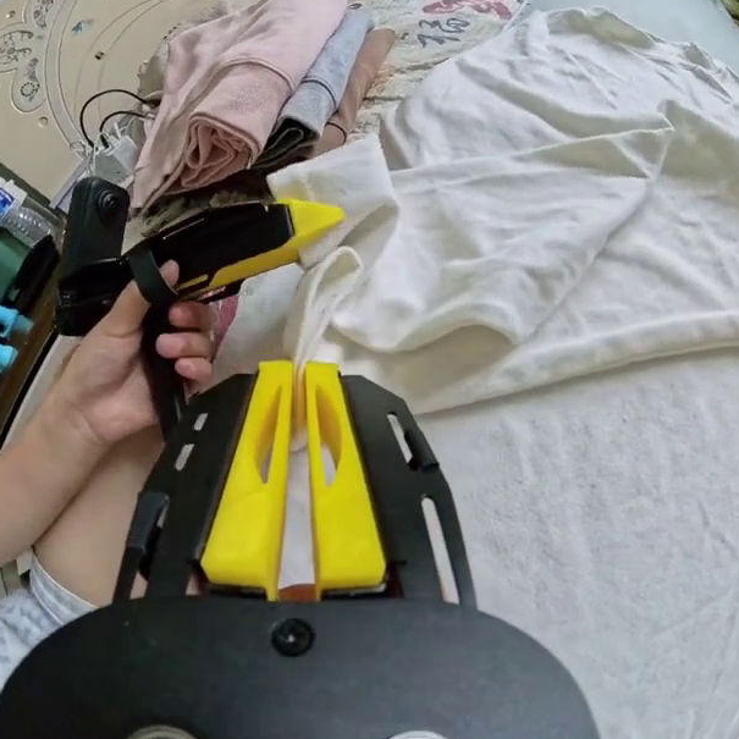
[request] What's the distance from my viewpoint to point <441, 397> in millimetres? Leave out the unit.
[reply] 213
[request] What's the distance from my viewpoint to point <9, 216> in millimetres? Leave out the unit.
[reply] 438
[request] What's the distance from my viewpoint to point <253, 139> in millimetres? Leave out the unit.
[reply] 292
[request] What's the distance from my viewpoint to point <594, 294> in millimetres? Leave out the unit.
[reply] 201
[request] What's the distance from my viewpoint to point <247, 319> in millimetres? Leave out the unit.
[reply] 288
